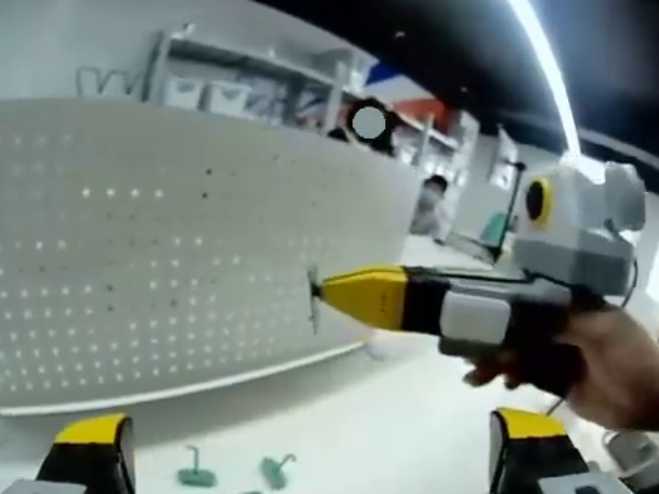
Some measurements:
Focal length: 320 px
Q: What's the front-to-back distance from the point at (225, 484) to the white table seen at (363, 412), relative to the camera?
A: 18 centimeters
Q: Looking at this photo, is the point at (485, 104) farther from the camera than the white perforated mounting plate seen at (155, 249)? (Y/N)
A: Y
Q: How much distance separates the camera from the point at (484, 406)?
A: 50 centimeters
